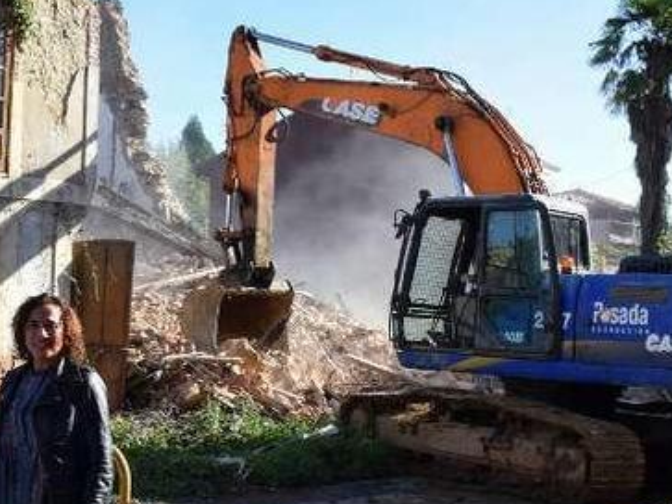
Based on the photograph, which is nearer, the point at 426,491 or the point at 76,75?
the point at 426,491

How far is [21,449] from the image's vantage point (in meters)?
4.55

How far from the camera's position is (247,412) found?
49.5ft

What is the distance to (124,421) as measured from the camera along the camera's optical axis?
14.1 metres

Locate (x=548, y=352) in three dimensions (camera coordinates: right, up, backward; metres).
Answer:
(1.96, -0.95, -11.77)

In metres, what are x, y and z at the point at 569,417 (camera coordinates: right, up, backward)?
(2.11, -1.52, -11.56)

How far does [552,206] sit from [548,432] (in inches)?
83.5

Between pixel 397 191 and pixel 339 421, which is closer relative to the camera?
pixel 339 421

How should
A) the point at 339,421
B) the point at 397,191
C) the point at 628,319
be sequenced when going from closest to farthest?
1. the point at 628,319
2. the point at 339,421
3. the point at 397,191

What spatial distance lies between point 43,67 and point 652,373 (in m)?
8.72

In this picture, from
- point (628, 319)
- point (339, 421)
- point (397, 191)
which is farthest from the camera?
point (397, 191)

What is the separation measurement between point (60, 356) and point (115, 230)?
873 inches

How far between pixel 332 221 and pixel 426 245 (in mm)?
23910

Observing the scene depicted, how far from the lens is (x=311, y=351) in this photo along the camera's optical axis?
57.9 ft

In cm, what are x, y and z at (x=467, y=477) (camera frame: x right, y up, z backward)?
(131, -228, -1262)

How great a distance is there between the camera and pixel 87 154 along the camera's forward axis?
16414 mm

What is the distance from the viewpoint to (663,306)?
36.6 ft

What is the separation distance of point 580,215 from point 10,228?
7.16 metres

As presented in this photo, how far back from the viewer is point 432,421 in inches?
508

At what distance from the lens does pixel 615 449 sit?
1129 cm

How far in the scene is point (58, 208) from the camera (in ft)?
52.4

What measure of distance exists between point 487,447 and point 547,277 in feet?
5.84
